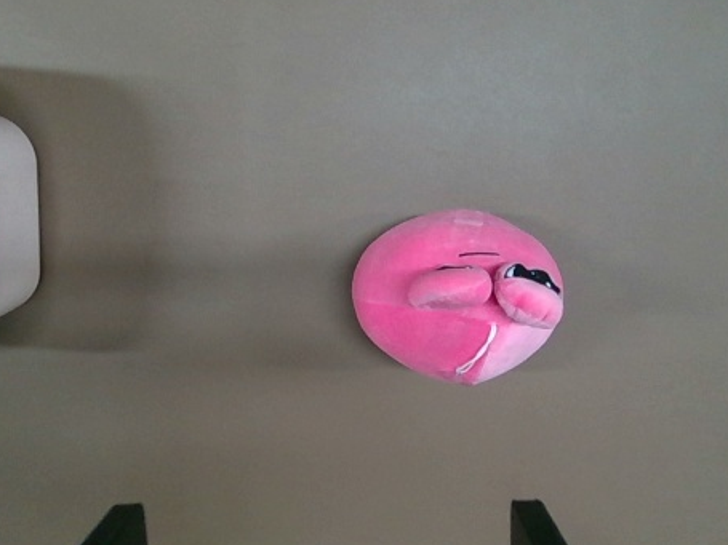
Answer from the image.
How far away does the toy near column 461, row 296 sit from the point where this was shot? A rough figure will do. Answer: 0.44 meters.
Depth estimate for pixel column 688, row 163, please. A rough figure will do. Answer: Around 0.61 meters.
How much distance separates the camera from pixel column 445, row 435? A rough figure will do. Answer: Maybe 0.67 meters.
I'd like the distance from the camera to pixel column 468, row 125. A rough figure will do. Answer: About 0.61 meters from the camera.
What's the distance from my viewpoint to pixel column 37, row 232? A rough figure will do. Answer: Somewhere near 0.62 meters.
